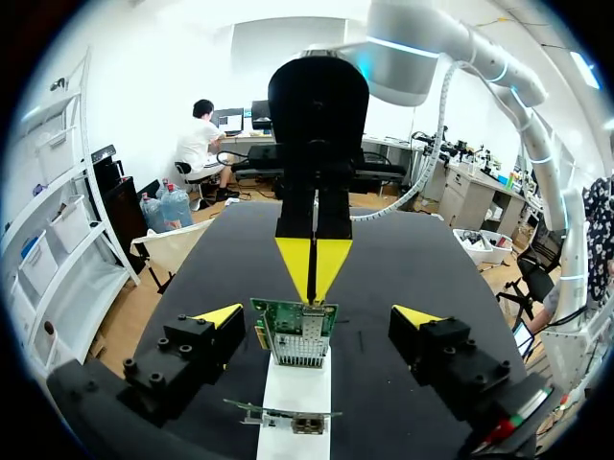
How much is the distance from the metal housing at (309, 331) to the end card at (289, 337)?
~0.02 meters
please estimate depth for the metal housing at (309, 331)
It's 0.16 meters away.
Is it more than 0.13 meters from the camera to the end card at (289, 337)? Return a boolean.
true
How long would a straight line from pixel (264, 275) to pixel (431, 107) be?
It's about 3.13 meters.
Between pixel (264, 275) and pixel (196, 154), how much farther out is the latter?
1.34 meters farther.
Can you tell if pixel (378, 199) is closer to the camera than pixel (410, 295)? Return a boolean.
false
